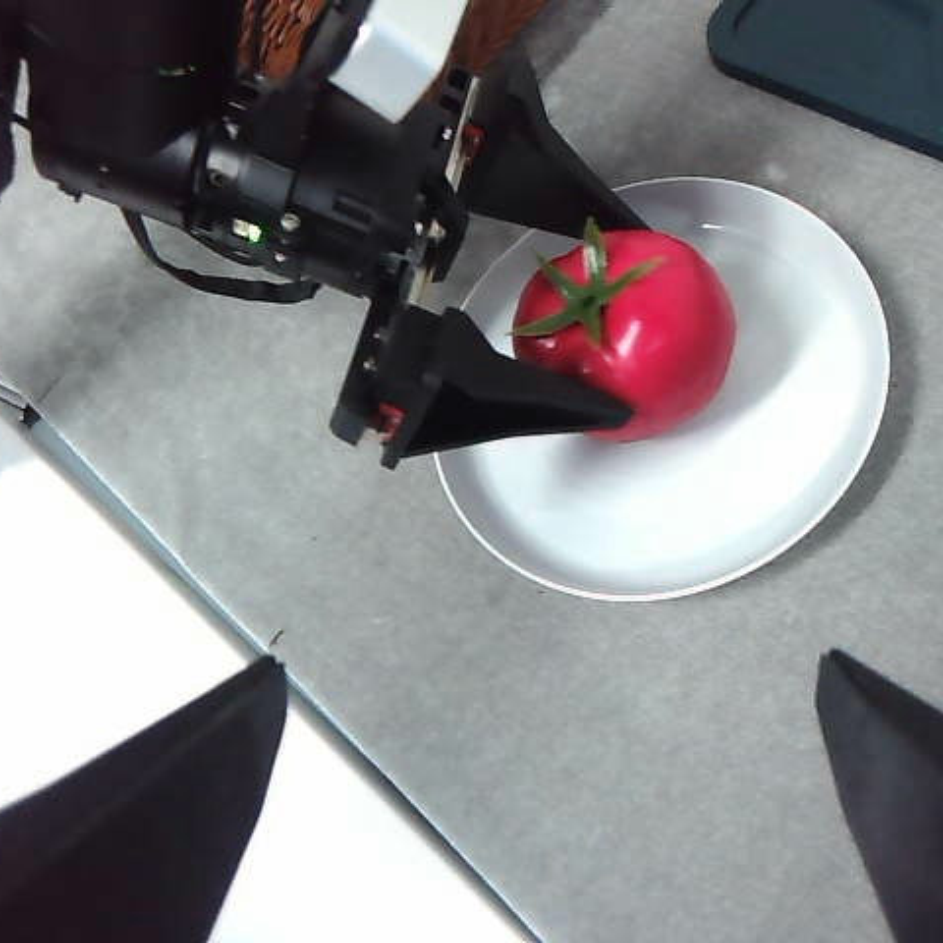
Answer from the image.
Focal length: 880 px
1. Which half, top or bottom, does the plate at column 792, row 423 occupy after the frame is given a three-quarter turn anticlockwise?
Bottom.
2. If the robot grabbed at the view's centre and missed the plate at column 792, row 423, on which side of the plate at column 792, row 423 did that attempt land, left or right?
Left.
